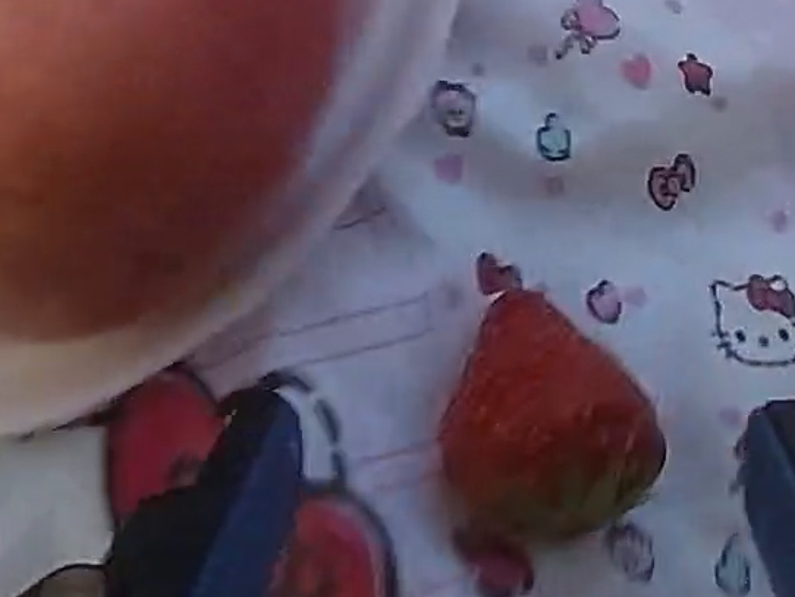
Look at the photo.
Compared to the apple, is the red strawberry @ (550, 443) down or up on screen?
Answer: down
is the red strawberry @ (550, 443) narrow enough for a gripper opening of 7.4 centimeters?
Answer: yes
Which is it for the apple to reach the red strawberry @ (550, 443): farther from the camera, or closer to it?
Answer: farther
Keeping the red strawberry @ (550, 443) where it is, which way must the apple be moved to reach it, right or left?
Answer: right
